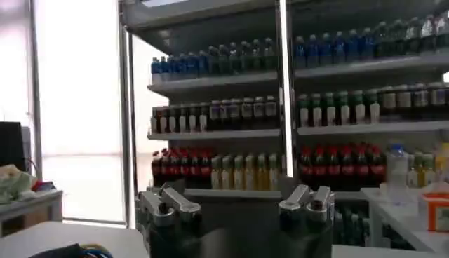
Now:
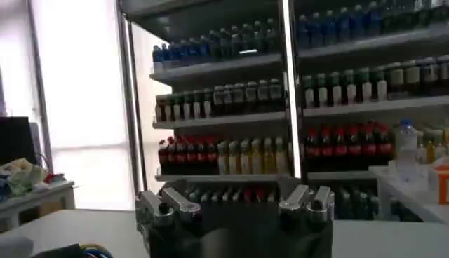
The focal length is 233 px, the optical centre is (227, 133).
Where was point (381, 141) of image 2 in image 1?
[373, 162]
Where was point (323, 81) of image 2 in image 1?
[317, 101]
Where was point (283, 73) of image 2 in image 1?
[279, 92]
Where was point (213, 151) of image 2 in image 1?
[207, 165]
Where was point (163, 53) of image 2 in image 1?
[162, 65]
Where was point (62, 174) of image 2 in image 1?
[51, 182]
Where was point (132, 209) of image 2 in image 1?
[122, 220]
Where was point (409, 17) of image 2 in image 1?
[401, 44]
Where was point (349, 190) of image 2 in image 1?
[341, 210]
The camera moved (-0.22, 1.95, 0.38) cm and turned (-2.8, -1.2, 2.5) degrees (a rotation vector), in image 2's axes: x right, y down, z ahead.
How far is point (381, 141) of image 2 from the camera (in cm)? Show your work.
Same point in image 1: (373, 162)
Lens distortion: small
With the camera's turn undone = (373, 162) rotated by (2.8, 1.2, -2.5) degrees = (380, 144)
Shift in y = 144 − 141 = 3 px, too small to triangulate
Depth by eye ≈ 120.9 cm
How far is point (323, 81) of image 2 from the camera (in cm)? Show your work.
Same point in image 1: (317, 101)
Lens distortion: small
With the camera's turn undone = (317, 101) rotated by (2.8, 1.2, -2.5) degrees = (322, 85)
Shift in y = 85 − 81 = 4 px, too small to triangulate
Depth by eye ≈ 130.8 cm
